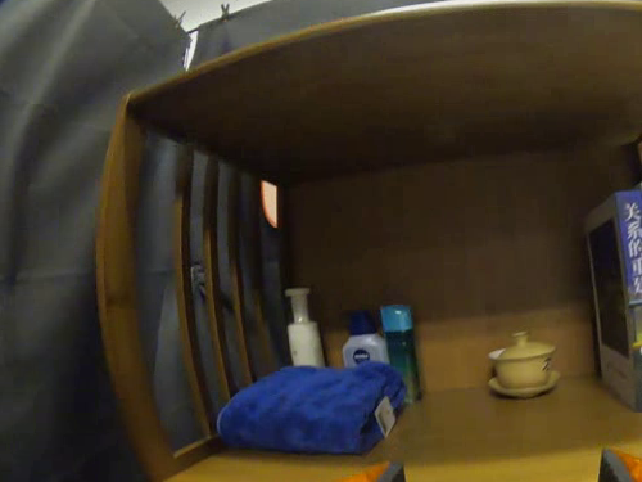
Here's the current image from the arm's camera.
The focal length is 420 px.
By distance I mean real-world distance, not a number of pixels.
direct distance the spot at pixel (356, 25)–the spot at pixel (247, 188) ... 38.2 centimeters.
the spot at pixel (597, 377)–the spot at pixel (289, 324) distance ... 45.3 centimeters.
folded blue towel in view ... True.
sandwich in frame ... False.
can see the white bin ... False.
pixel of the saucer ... (524, 392)
